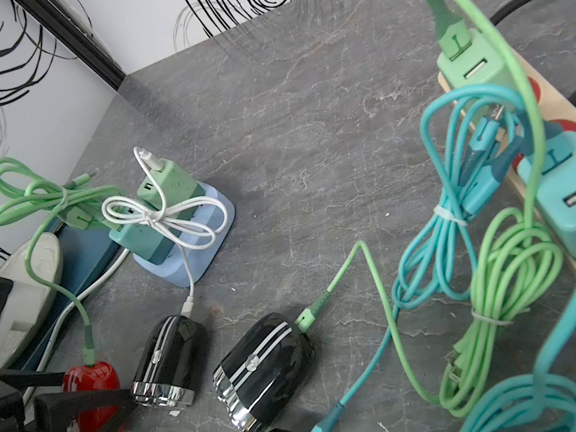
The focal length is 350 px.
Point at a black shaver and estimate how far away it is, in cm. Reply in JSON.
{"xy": [266, 367], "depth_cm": 22.9}
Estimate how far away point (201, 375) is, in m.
0.29
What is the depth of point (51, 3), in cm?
66.0
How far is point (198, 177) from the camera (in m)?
0.43
